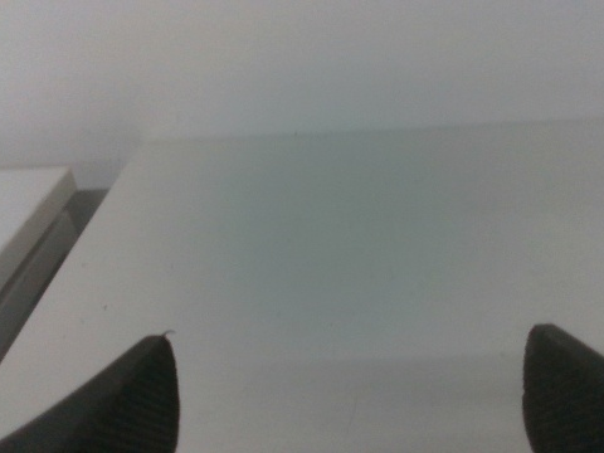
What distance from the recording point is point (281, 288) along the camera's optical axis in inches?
15.89

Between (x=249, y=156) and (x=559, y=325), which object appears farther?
(x=249, y=156)

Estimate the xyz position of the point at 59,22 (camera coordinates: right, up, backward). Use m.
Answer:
(-0.236, 0.200, -0.573)

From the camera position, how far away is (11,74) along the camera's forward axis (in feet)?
1.981

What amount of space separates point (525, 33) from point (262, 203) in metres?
0.312

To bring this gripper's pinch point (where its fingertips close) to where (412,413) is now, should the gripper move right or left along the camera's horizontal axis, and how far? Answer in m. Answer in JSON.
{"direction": "right", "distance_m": 0.050}

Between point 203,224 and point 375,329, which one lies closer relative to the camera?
point 375,329

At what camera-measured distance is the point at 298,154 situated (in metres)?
0.585

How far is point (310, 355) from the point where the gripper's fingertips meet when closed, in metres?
0.234

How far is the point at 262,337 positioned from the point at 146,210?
0.673 feet

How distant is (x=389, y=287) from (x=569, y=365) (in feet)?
0.985

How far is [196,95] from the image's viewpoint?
1.989 ft

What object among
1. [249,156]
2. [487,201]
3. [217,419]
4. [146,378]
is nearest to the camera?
[146,378]

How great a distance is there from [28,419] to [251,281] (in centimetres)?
15.9

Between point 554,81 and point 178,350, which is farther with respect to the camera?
point 554,81

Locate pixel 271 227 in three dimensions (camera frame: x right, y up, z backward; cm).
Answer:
(-2.5, -0.1, -47.2)

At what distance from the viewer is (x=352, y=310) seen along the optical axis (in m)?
0.378

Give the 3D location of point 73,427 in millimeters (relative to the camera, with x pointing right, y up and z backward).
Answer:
(-33, -29, -84)

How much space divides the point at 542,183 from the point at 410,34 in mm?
196

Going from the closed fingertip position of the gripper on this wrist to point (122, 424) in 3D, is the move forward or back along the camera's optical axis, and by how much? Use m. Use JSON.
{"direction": "back", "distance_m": 0.024}

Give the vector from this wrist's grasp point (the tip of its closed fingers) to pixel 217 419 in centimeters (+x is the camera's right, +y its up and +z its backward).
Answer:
(-5.6, -7.4, -19.5)

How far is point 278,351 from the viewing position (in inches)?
13.88

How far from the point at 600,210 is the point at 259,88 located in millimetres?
347

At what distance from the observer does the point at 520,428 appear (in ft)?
0.959

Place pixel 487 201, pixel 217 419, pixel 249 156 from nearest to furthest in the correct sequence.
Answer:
1. pixel 217 419
2. pixel 487 201
3. pixel 249 156

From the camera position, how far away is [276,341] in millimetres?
360

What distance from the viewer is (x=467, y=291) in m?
0.384
